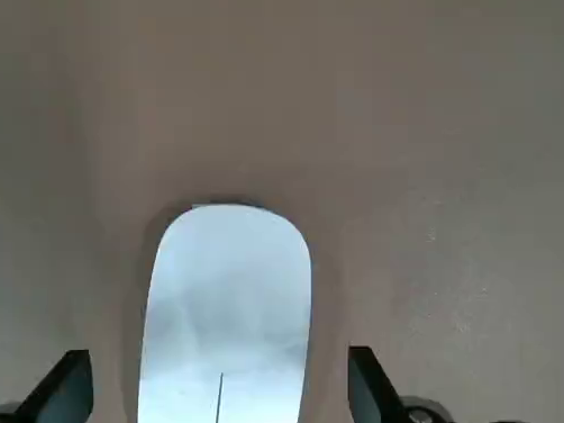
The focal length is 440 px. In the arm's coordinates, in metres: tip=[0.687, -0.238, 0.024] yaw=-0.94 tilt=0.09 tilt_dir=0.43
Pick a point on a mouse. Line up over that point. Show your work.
Mouse: at (221, 333)
Where the gripper would land: (223, 351)
Offset right in the picture ~ 0.000 m
Offset up in the picture ~ 0.006 m
Picture right, in the arm's axes = (cos(yaw), sin(yaw)) = (cos(-0.94), sin(-0.94)) = (0.590, -0.808)
Picture up, in the arm's axes = (-sin(yaw), cos(yaw)) = (0.808, 0.590)
Move = offset right * picture right + offset up * picture up = 0.000 * (0.590, -0.808) + 0.006 * (0.808, 0.590) = (0.005, 0.004) m
Target = tip + move = (0.687, -0.238) + (0.005, 0.004) = (0.692, -0.234) m
Distance to move = sqrt(0.005**2 + 0.004**2) = 0.006 m
Already lined up (within 0.02 m)? 0.006 < 0.02, so yes
